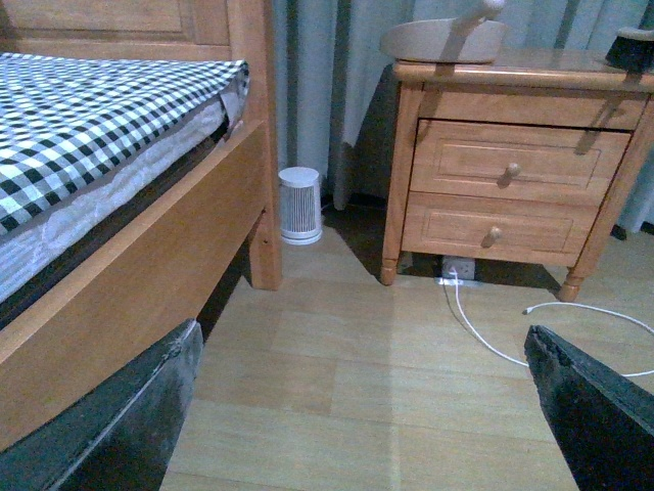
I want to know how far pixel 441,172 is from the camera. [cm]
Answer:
78.8 centimeters
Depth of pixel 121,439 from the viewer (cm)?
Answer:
6.8 centimeters
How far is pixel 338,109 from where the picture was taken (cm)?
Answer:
102.8 centimeters
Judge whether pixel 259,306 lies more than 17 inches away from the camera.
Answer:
yes
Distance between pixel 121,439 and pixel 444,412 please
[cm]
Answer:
69.2 centimeters
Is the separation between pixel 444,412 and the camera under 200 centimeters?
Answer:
yes
